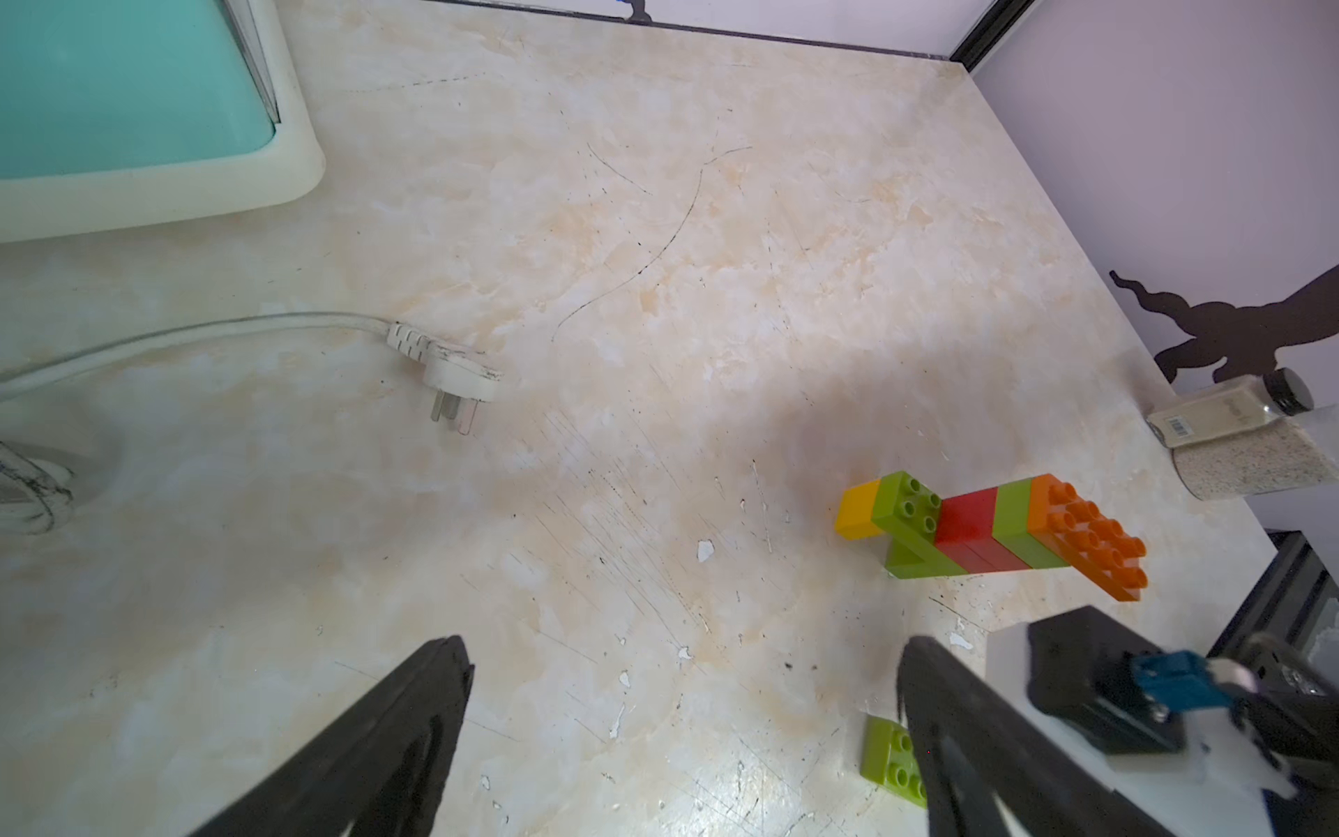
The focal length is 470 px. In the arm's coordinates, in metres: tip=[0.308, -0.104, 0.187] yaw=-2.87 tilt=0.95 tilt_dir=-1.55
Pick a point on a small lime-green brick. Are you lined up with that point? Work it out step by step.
Small lime-green brick: pixel (890, 768)
Going straight down, the gripper lands at: (564, 645)
Error right in the image ≈ 0.187 m
Error up in the image ≈ -0.059 m
Image right, in the arm's axes = (cos(yaw), sin(yaw)) = (cos(-2.87), sin(-2.87)) = (-0.963, -0.268)
Image up, in the arm's axes = (-sin(yaw), cos(yaw)) = (0.268, -0.963)
Move = error right * image right + error up * image up = 0.187 * (-0.963, -0.268) + (-0.059) * (0.268, -0.963) = (-0.196, 0.007) m
Target = tip + move = (0.308, -0.104) + (-0.196, 0.007) = (0.112, -0.097) m
Length of the move = sqrt((-0.196)^2 + 0.007^2) = 0.196 m
Lined up (within 0.02 m)? 0.196 >= 0.02, so no
